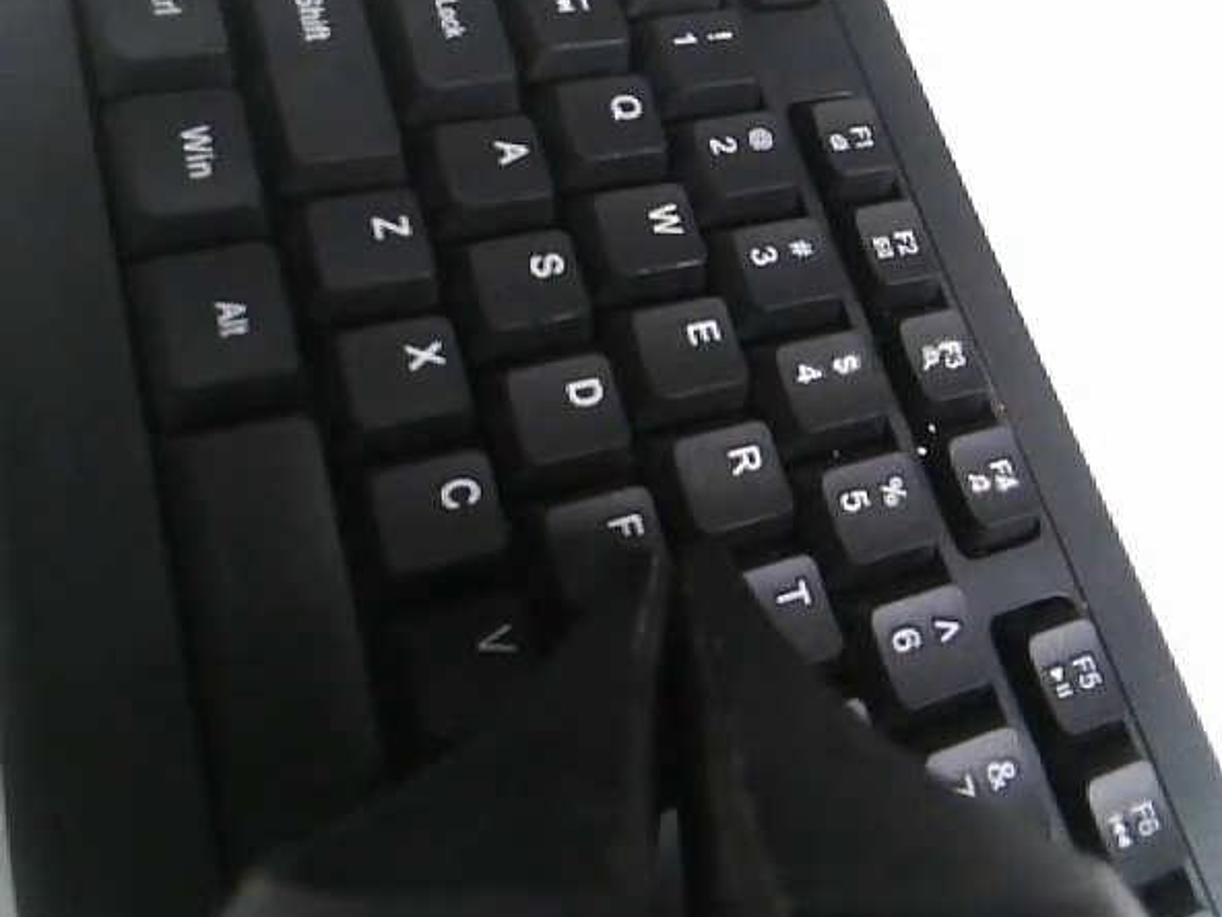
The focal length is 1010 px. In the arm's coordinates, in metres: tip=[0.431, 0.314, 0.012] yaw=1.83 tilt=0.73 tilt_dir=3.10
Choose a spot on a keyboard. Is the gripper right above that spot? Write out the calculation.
Keyboard: pixel (434, 263)
Spot straight below the gripper: (657, 682)
Error right in the picture ≈ -0.032 m
Error up in the picture ≈ 0.055 m
Picture right, in the arm's axes = (cos(yaw), sin(yaw)) = (cos(1.83), sin(1.83)) = (-0.256, 0.967)
Picture up, in the arm's axes = (-sin(yaw), cos(yaw)) = (-0.967, -0.256)
Move = error right × picture right + error up × picture up = -0.032 × (-0.256, 0.967) + 0.055 × (-0.967, -0.256) = (-0.045, -0.045) m
New position = tip + move = (0.431, 0.314) + (-0.045, -0.045) = (0.386, 0.269) m
Distance to move = √((-0.045)² + (-0.045)²) = 0.064 m
Lined up (within 0.02 m)? 0.064 ≥ 0.02, so no
